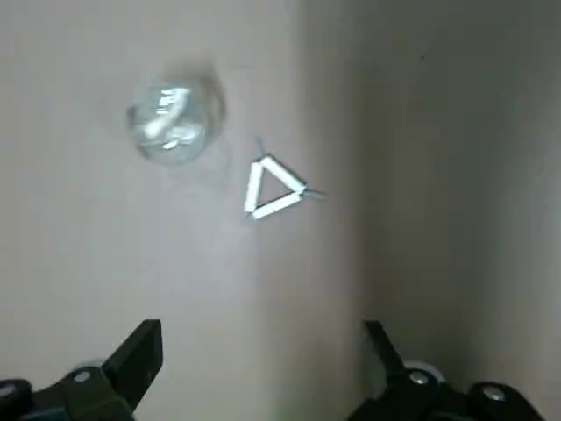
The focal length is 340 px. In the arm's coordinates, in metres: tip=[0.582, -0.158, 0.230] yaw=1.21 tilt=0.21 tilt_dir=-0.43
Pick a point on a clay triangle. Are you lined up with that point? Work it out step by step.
Clay triangle: pixel (271, 189)
Going straight down, the gripper lands at: (280, 191)
Offset right in the image ≈ -0.011 m
Offset up in the image ≈ 0.002 m
Image right, in the arm's axes = (cos(yaw), sin(yaw)) = (cos(1.21), sin(1.21)) = (0.353, 0.936)
Image up, in the arm's axes = (-sin(yaw), cos(yaw)) = (-0.936, 0.353)
Move = offset right × image right + offset up × image up = -0.011 × (0.353, 0.936) + 0.002 × (-0.936, 0.353) = (-0.006, -0.010) m
Goal = tip + move = (0.582, -0.158) + (-0.006, -0.010) = (0.576, -0.168) m
Length of the move = √((-0.006)² + (-0.010)²) = 0.012 m
Lined up (within 0.02 m)? 0.012 < 0.02, so yes
